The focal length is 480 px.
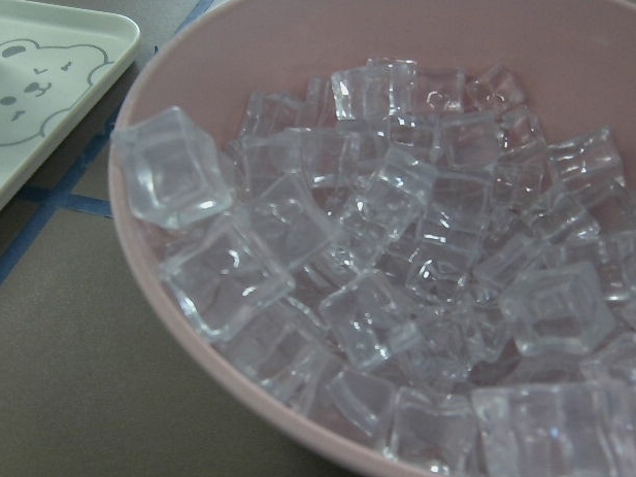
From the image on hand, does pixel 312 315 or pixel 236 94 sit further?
pixel 236 94

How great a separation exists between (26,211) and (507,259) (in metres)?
0.22

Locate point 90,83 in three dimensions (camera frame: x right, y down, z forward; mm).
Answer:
(-143, -97, 300)

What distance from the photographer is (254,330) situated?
0.13m

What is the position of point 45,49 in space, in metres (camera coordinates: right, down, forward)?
(-0.184, -0.127, 0.322)

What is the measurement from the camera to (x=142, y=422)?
0.18m

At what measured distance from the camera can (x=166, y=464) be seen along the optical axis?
169 millimetres

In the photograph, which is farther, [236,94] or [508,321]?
[236,94]

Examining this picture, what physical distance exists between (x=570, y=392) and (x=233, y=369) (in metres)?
0.06

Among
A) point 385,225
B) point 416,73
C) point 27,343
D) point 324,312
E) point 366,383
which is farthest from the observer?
point 416,73

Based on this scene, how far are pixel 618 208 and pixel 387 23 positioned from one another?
126mm

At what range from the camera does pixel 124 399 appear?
0.18m

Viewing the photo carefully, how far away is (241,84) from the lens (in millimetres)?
200

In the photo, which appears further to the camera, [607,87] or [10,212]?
[10,212]

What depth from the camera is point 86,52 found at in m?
0.32

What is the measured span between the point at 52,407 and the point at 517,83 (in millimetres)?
235

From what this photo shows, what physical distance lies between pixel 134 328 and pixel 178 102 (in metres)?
0.10

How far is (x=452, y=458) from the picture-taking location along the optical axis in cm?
8.7

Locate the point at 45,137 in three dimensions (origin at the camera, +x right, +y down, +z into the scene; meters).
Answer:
(-0.145, -0.054, 0.256)

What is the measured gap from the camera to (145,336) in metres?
0.20

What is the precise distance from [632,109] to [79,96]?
29.2 cm

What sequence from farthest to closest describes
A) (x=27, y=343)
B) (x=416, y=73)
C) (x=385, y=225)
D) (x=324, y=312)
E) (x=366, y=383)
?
(x=416, y=73), (x=27, y=343), (x=385, y=225), (x=324, y=312), (x=366, y=383)

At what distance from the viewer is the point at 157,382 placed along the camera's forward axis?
0.614 ft
